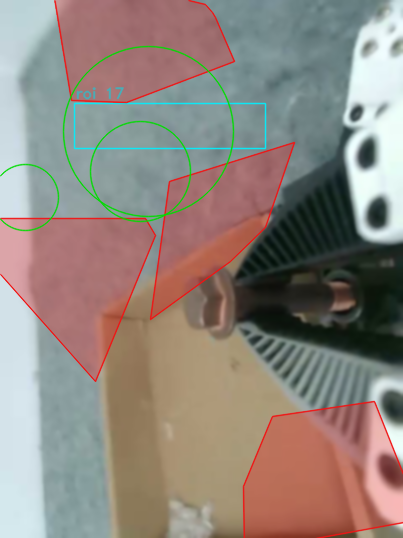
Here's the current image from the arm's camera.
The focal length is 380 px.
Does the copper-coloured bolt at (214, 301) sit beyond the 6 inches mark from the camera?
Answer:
no
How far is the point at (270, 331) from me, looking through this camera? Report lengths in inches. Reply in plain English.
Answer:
About 4 inches from the camera.
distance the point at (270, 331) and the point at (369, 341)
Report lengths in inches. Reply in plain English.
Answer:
Estimated: 1 inch.
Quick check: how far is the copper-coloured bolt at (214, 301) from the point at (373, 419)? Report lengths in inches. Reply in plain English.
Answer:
The distance is about 2 inches.
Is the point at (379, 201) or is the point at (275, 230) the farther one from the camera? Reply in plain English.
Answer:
It would be the point at (275, 230).
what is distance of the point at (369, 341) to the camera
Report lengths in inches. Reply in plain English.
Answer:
I'd say 4 inches.
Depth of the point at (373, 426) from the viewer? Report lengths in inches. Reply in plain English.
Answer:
Its depth is about 3 inches.
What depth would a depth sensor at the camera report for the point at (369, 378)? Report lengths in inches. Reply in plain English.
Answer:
Maybe 3 inches.
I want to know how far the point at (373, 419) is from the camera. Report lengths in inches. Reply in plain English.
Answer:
Somewhere near 3 inches.
